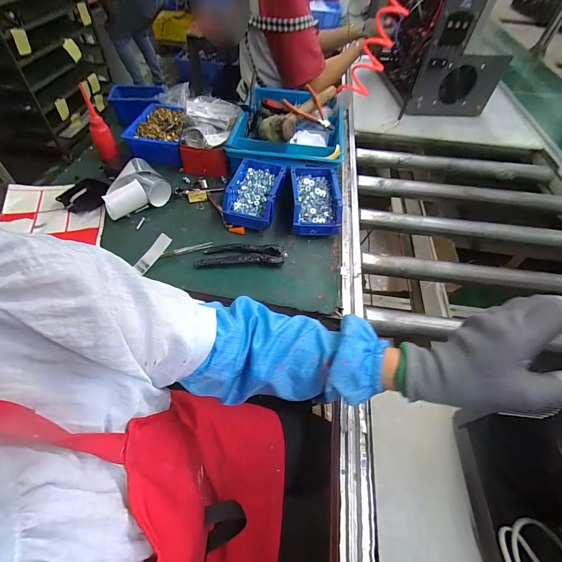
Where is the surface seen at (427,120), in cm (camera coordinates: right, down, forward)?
(54.3, -59.9, 112.4)

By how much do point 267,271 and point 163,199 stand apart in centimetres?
31.0

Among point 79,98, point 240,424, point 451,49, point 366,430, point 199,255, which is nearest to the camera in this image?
point 366,430

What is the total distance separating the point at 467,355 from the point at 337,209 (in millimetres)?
425

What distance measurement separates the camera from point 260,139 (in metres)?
0.785

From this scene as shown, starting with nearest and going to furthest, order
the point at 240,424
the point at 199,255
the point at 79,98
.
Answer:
1. the point at 240,424
2. the point at 199,255
3. the point at 79,98

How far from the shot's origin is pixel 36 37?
67.40 inches

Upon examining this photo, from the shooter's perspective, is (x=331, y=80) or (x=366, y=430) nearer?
(x=366, y=430)

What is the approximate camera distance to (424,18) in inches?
42.76

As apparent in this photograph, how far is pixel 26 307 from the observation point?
0.534ft

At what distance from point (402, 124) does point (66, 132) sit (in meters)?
2.263

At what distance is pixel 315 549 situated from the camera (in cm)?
87.9

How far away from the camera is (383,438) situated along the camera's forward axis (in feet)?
1.425

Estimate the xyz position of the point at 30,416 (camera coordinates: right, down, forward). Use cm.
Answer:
(-13.7, 7.4, 15.6)

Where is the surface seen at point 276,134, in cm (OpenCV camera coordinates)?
(-1.5, -37.9, 76.8)

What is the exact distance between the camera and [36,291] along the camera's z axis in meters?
0.167

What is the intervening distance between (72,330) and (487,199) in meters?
1.023

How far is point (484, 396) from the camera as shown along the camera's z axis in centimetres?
25.1

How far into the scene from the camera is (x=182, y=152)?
72.6 centimetres

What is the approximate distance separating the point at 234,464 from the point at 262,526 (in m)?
0.109

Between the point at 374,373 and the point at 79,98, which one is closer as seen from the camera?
the point at 374,373

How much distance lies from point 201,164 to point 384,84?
1017 millimetres

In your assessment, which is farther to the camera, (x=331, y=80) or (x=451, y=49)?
(x=331, y=80)
